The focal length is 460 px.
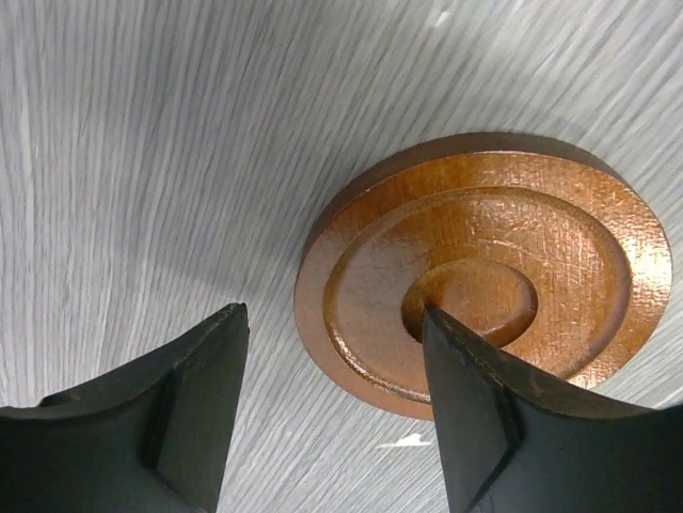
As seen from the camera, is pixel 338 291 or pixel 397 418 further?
pixel 397 418

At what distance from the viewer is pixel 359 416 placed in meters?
0.192

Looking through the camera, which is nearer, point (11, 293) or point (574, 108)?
point (574, 108)

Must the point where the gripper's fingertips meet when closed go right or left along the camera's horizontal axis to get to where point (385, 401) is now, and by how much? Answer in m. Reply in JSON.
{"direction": "right", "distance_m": 0.019}

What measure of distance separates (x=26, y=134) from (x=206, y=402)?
0.089 meters

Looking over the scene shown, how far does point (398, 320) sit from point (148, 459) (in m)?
0.089

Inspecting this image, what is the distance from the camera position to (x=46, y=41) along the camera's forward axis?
0.110 metres

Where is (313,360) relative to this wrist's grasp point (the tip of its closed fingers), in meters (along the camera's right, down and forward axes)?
(-0.007, 0.017, 0.011)

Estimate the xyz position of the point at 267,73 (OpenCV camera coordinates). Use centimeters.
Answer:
(-1.8, -4.4, 11.1)

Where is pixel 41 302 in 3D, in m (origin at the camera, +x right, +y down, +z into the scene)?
(-0.108, 0.017, 0.164)

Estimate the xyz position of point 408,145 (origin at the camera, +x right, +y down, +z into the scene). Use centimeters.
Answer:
(1.7, -2.9, 12.0)

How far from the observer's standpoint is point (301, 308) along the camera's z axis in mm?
145

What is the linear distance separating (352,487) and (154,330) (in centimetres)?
13.1

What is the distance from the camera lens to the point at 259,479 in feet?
0.756

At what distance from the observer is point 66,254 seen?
15.0cm

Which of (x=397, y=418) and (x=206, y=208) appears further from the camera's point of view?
(x=397, y=418)

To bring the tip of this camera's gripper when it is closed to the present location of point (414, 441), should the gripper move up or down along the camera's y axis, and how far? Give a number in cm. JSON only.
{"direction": "down", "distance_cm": 6.2}

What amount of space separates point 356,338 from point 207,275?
5.3 cm

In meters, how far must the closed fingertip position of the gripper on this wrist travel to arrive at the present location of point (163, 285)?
0.058

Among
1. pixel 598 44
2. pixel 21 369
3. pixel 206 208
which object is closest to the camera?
pixel 598 44

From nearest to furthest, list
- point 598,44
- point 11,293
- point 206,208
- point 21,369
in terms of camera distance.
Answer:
point 598,44 < point 206,208 < point 11,293 < point 21,369

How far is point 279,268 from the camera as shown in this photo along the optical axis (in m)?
0.147

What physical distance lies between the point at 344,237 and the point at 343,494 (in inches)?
6.51

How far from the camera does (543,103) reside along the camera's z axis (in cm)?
11.1

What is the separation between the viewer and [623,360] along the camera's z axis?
148mm

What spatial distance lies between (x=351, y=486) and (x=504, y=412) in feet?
0.593

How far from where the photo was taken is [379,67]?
10.9 cm
